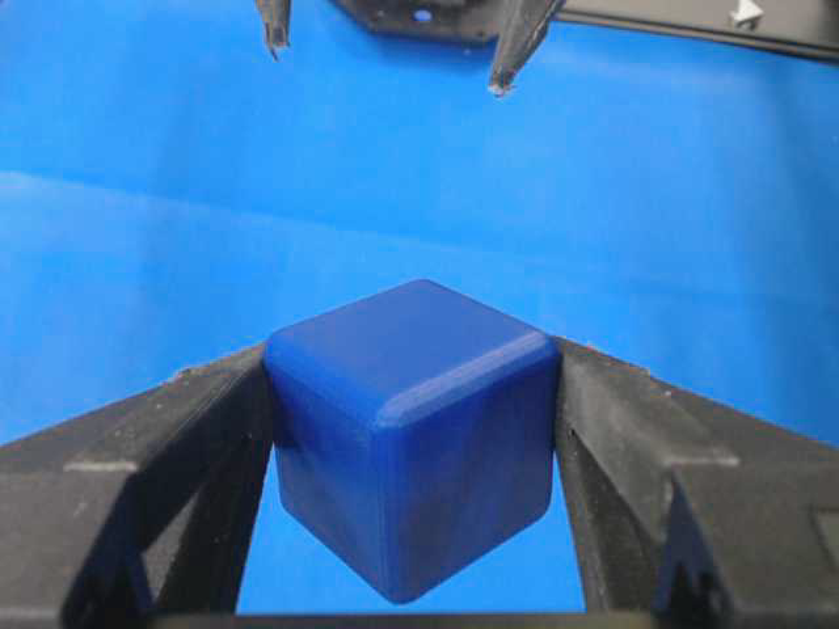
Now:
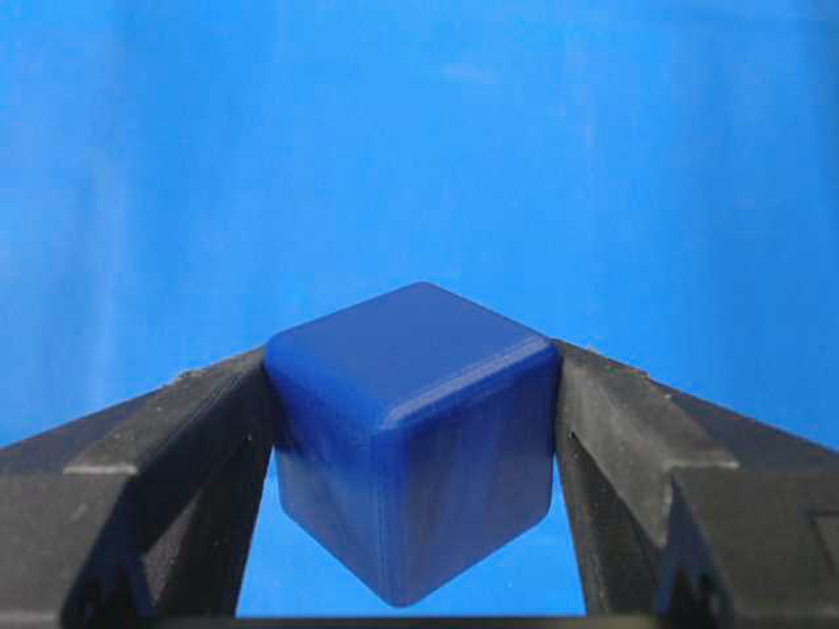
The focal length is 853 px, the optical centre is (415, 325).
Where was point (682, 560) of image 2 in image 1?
on the gripper
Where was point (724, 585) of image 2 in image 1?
on the gripper
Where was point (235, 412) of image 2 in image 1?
on the gripper
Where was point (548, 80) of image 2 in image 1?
hidden
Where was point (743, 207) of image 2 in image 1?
hidden
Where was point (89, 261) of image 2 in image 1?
hidden
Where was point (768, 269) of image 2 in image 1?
hidden
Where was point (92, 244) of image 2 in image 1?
hidden
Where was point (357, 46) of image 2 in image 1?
hidden
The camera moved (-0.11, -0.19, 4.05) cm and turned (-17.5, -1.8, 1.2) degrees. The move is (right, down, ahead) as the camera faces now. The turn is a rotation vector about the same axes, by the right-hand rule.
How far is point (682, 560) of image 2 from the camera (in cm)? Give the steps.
Match in image 1: it moves with the camera, so can't triangulate
Depth by eye ≈ 8.8 cm
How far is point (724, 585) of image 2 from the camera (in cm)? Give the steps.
Match in image 1: it moves with the camera, so can't triangulate
Depth by eye ≈ 7.8 cm
